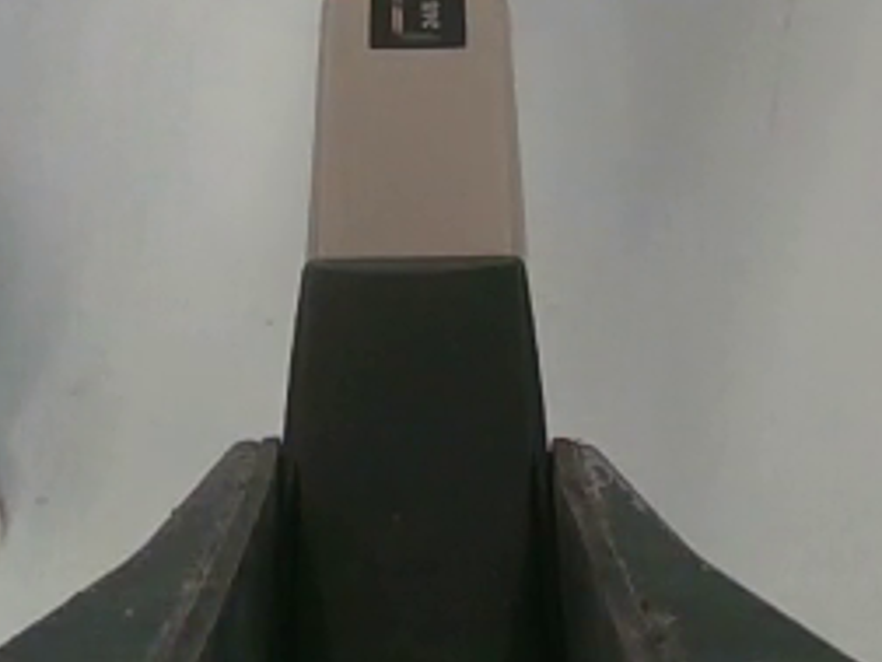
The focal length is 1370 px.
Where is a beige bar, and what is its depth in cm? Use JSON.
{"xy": [414, 141], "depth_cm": 17.1}
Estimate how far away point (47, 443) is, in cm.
31.8
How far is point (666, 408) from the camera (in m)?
0.27
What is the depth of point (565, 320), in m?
0.27
